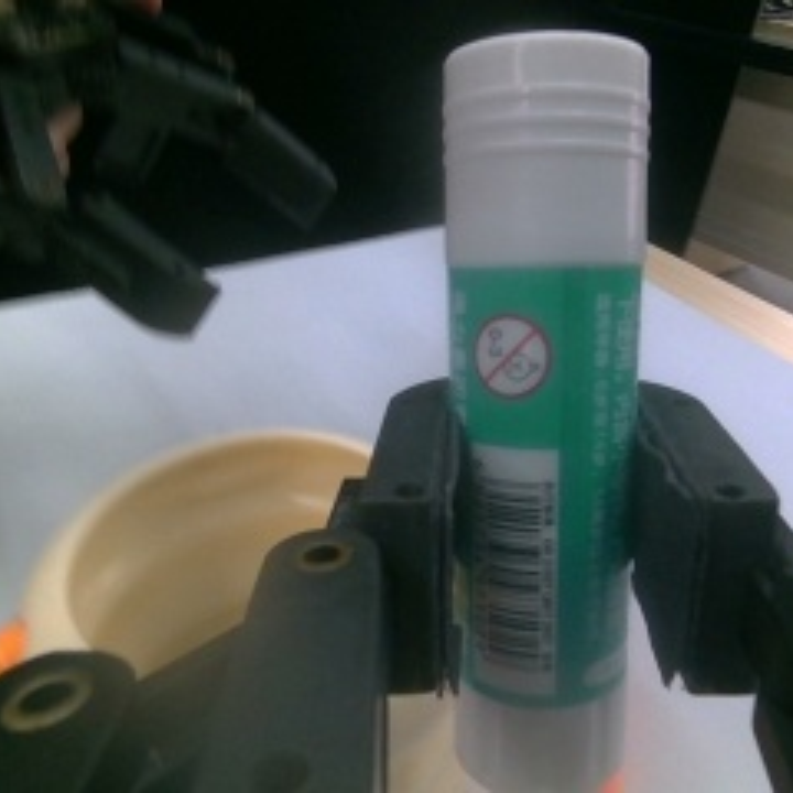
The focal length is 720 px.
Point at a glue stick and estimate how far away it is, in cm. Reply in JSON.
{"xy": [543, 90], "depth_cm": 8.1}
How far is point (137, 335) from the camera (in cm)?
42.1
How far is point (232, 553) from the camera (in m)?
0.21
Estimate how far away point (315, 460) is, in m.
0.20
